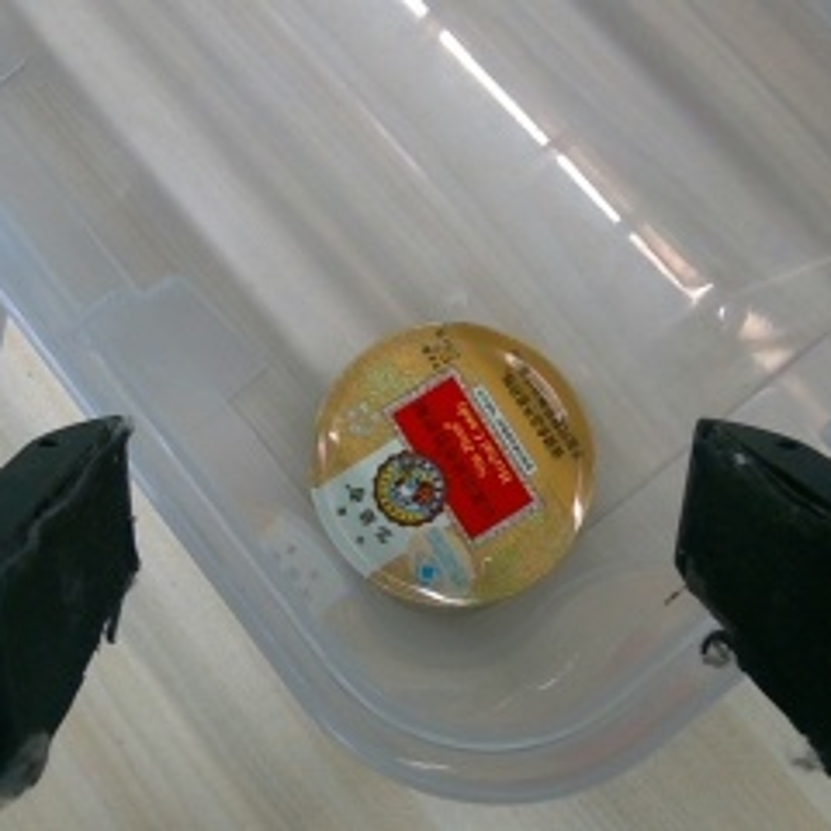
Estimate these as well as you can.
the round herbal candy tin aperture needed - 7 centimetres.
